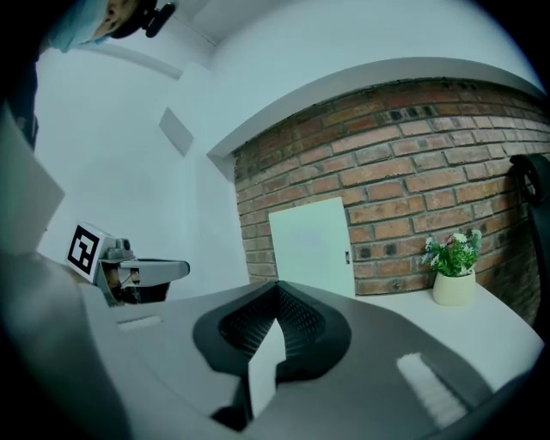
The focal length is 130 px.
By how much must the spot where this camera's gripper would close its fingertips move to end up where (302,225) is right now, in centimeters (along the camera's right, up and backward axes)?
(8.1, 3.0, -27.9)

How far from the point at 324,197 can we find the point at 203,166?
1.740 feet

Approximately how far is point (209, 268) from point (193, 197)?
299 mm

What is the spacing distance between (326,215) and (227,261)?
0.45 m

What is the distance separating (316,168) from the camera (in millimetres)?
422

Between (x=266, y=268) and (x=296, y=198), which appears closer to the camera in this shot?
(x=296, y=198)

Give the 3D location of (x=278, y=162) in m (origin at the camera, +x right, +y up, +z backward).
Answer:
(0.003, 0.223, -0.502)

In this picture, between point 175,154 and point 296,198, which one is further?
point 175,154

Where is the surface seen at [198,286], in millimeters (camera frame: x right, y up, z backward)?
(-314, -273, -434)

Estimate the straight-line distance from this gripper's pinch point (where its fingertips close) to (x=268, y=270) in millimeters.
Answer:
460

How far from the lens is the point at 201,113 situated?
18.37 inches

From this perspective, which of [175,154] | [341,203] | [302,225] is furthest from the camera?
[175,154]

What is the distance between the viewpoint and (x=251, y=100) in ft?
1.21

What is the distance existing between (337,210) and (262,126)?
41.6 centimetres

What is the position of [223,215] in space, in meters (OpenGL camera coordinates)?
(-0.246, 0.012, -0.564)

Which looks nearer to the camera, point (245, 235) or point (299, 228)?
point (299, 228)

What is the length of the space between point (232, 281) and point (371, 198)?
2.037 ft

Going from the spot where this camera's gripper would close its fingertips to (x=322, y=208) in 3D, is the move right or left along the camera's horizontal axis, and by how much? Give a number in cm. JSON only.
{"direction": "right", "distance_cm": 13.5}

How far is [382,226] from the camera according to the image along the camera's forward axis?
1.039ft

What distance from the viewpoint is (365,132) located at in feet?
1.07

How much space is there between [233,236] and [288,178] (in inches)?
14.07

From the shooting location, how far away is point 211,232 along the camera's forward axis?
1.668 ft

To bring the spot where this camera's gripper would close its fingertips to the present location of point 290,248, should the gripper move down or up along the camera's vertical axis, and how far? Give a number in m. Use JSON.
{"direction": "down", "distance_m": 0.045}

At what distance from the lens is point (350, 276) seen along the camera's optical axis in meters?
0.32

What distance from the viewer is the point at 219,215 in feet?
1.81

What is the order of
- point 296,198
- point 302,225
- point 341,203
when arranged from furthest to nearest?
point 296,198
point 302,225
point 341,203

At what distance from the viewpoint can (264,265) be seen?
0.54 meters
